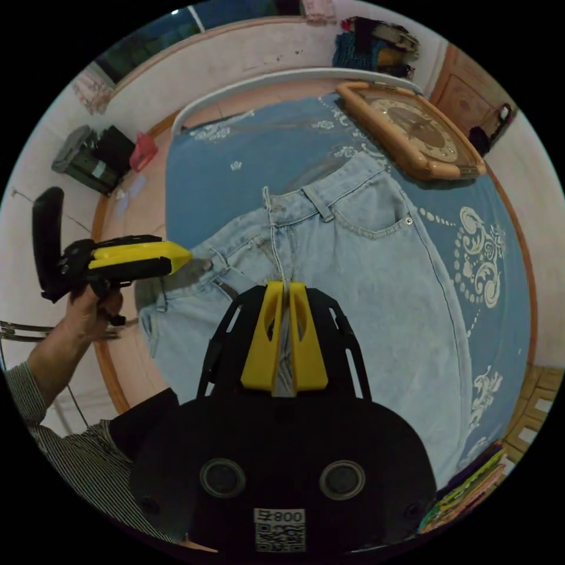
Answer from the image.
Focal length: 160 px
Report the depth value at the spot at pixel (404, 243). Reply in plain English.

23.6 cm, roughly.

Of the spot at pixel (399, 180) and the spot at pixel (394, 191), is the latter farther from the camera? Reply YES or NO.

NO

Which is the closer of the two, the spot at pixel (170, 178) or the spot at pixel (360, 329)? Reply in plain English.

That would be the spot at pixel (360, 329).

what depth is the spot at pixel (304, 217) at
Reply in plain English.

The camera is 26.7 cm from the spot at pixel (304, 217).

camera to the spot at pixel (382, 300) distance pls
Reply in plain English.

Roughly 24.4 cm from the viewpoint.

